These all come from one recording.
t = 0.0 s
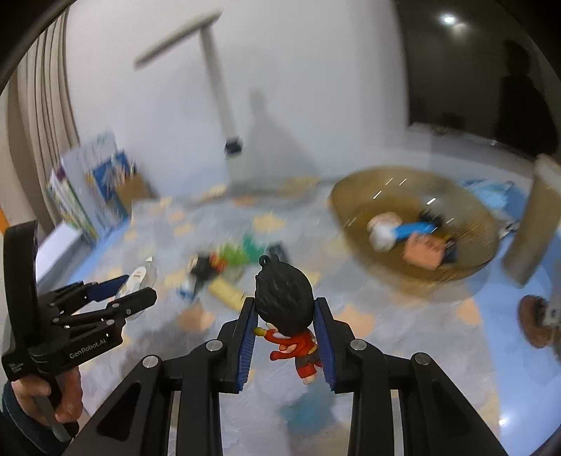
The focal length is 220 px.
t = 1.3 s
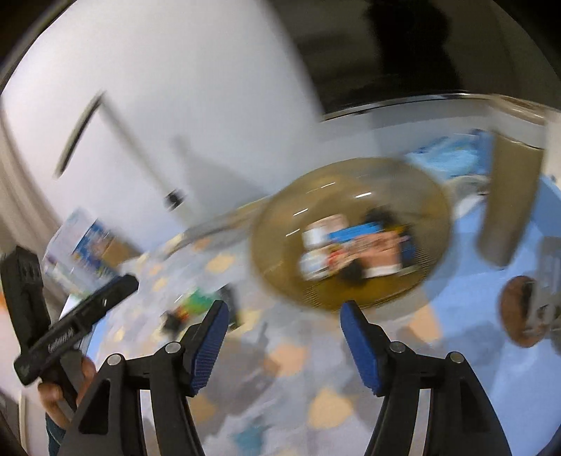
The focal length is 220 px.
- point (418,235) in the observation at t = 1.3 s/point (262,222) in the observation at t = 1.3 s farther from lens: Point (262,222) in the observation at t = 1.3 s
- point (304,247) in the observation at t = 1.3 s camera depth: 34 cm
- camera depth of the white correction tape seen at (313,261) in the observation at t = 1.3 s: 30 cm
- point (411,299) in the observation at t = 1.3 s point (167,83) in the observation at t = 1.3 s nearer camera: Point (411,299) in the observation at t = 1.3 s
